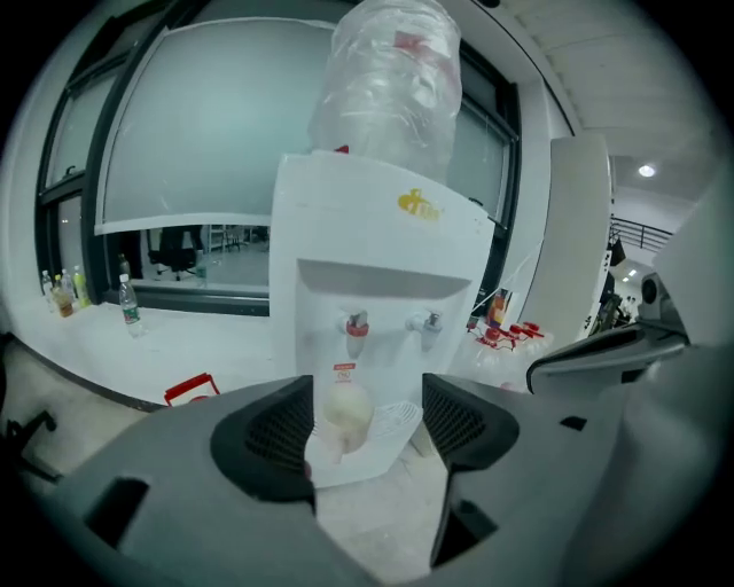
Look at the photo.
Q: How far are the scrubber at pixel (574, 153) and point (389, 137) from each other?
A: Not in this picture.
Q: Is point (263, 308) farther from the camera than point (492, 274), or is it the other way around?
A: Point (492, 274).
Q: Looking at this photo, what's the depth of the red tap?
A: 179 mm.
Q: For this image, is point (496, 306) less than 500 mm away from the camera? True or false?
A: False.
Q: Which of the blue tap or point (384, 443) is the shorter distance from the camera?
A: The blue tap.
